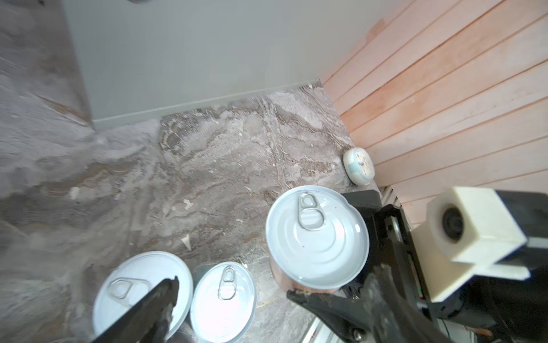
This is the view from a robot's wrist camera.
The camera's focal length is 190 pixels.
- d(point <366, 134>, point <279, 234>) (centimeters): 63
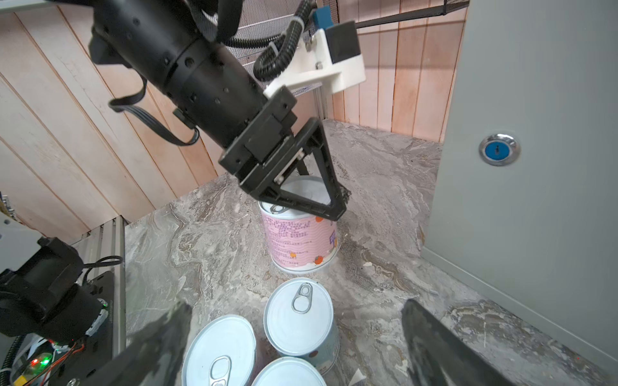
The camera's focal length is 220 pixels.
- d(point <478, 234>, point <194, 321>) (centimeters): 37
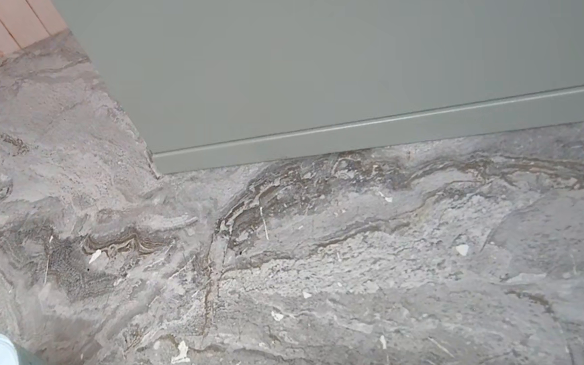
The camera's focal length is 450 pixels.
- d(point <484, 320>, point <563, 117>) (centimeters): 11
